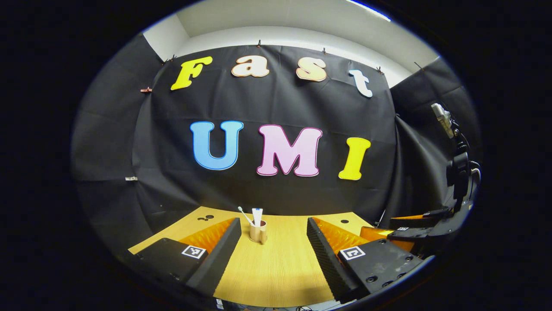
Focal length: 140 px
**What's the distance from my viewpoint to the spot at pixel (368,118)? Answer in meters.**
0.744 meters

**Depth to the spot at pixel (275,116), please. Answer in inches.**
29.8 inches

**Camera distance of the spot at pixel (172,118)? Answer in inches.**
27.4 inches

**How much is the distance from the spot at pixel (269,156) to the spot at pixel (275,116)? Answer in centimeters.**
26.2 centimeters

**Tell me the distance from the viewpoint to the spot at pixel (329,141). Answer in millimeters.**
774 millimeters

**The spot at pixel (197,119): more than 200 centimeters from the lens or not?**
no

